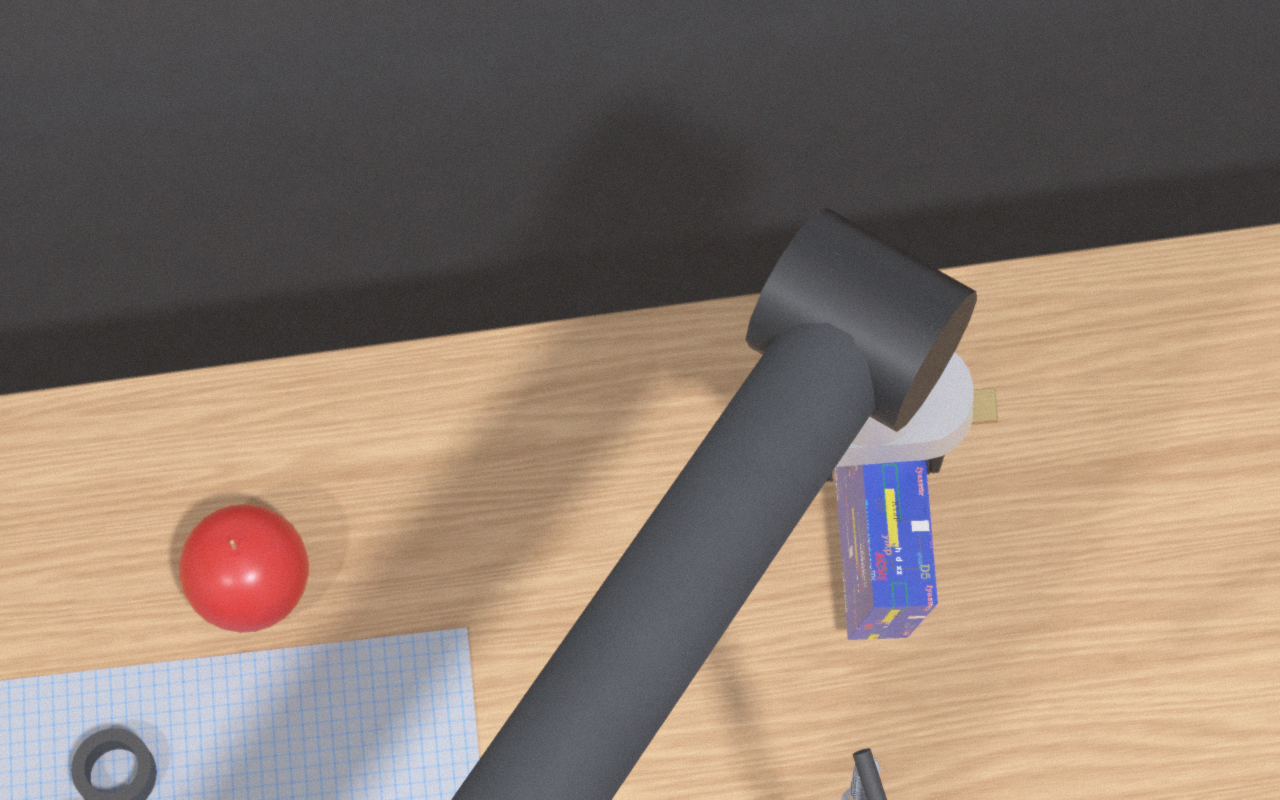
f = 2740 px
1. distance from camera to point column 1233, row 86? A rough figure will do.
2.1 m.
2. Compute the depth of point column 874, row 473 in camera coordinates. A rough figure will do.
1.6 m.
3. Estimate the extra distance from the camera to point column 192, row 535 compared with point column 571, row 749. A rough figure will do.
0.5 m.
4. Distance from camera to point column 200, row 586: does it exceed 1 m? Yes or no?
Yes.
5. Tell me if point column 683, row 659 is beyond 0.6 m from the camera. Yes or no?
Yes.
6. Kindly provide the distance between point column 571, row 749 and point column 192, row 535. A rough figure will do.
0.5 m.
